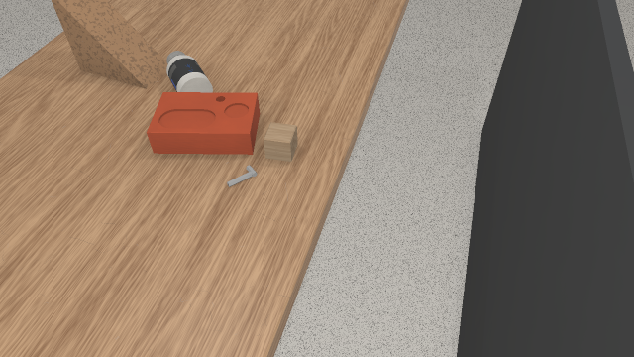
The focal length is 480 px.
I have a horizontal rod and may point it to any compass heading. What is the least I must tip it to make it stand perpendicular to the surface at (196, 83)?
1°

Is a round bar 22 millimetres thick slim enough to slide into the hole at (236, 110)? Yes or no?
Yes

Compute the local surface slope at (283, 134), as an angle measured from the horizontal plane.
0°

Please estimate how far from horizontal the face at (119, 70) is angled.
89°

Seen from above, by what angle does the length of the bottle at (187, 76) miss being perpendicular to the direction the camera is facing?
62°

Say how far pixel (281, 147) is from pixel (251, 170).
46 millimetres

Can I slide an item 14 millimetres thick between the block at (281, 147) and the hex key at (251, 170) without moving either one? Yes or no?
Yes

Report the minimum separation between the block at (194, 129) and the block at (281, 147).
18 millimetres

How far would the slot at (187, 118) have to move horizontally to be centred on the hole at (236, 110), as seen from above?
62 millimetres

